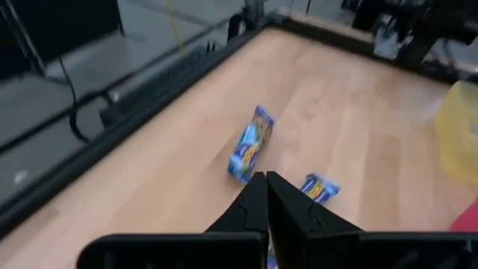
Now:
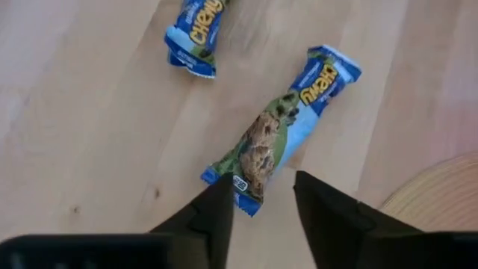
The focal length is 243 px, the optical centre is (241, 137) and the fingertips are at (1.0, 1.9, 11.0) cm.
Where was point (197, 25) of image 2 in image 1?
[245, 156]
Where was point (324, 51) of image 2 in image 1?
[315, 175]
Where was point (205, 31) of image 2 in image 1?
[248, 160]
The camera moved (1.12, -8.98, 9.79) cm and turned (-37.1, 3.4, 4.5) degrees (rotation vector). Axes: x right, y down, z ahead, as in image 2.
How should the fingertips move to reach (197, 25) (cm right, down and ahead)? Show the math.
In image 1: (245, 156)
Lens distortion: small
With the camera's turn undone = (245, 156) rotated by (37.1, -3.4, -4.5) degrees = (224, -18)
Disparity in y = -18 - 25 = -43 px
Pixels from centre = -18 - 137 = -155 px
Depth = (focal length · move down - pixels from centre · move ahead) / disparity = (243 · (-8.98) - (-155) · 9.79) / (-43) = (-2182.14 - (-1517.45)) / (-43) = -664.69 / (-43) = 15.5 cm
Right of the camera = (x - centre x) · depth / focal length = (197 - 241) · 15.5 / 243 = -2.8 cm
Down from the camera = (y - centre y) · depth / focal length = (25 - 137) · 15.5 / 243 = -7.1 cm
Offset = (right, down, depth) - fingertips = (-2.8, -7.1, 15.5) - (1.0, 1.9, 11.0) = (-3.8, -9.0, 4.5) cm
Between the fingers? no
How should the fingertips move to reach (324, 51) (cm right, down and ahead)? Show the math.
In image 1: (315, 175)
Lens distortion: small
With the camera's turn undone = (315, 175) rotated by (37.1, -3.4, -4.5) degrees = (304, 1)
Disparity in y = 1 - 51 = -50 px
Pixels from centre = 1 - 137 = -136 px
Depth = (focal length · move down - pixels from centre · move ahead) / disparity = (243 · (-8.98) - (-136) · 9.79) / (-50) = (-2182.14 - (-1331.44)) / (-50) = -850.7 / (-50) = 17.0 cm
Right of the camera = (x - centre x) · depth / focal length = (324 - 241) · 17.0 / 243 = 5.8 cm
Down from the camera = (y - centre y) · depth / focal length = (51 - 137) · 17.0 / 243 = -6.0 cm
Offset = (right, down, depth) - fingertips = (5.8, -6.0, 17.0) - (1.0, 1.9, 11.0) = (4.8, -7.9, 6.0) cm
Between the fingers? no
